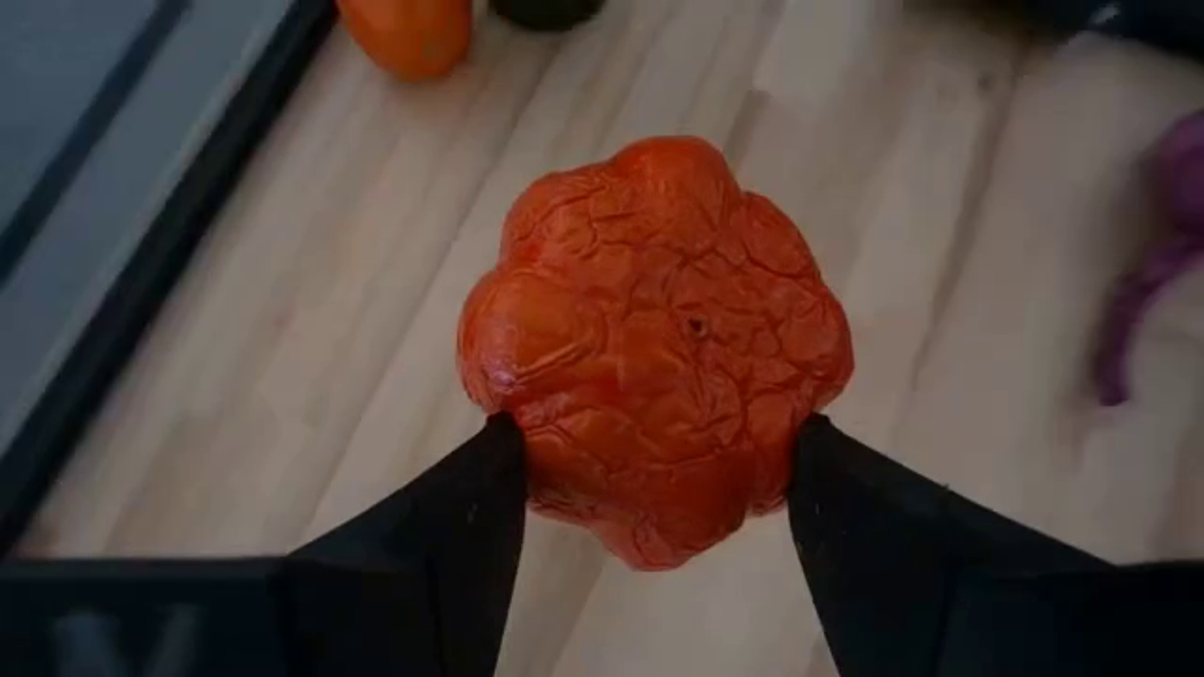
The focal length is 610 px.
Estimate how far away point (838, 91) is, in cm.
35.9
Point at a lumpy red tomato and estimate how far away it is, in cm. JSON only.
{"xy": [657, 343], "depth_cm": 10.3}
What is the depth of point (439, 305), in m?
0.331
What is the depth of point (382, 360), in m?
0.324
